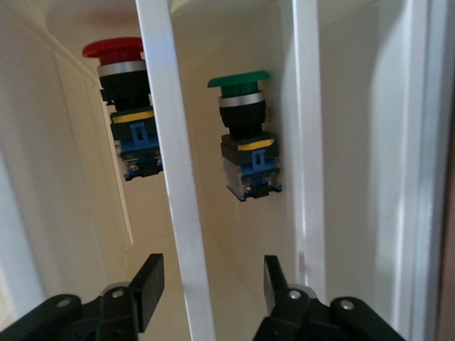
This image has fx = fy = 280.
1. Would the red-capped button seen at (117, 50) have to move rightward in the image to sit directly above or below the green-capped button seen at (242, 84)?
yes
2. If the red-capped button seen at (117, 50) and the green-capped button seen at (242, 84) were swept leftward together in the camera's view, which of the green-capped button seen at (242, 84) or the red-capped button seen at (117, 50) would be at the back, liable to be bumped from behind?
the green-capped button
